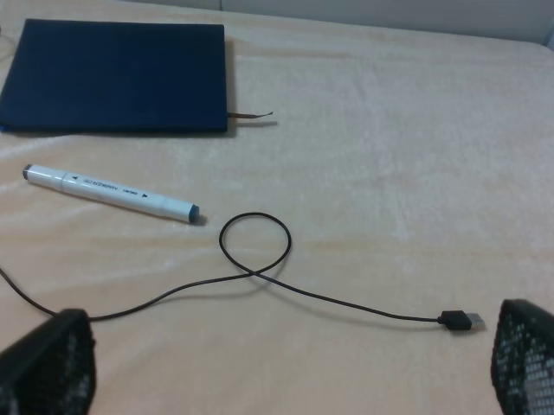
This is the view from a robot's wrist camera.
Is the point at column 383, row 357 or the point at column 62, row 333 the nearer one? point at column 62, row 333
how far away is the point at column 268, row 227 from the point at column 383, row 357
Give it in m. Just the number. 0.139
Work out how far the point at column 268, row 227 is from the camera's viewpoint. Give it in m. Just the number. 0.443
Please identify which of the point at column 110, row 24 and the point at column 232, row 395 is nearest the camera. point at column 232, row 395
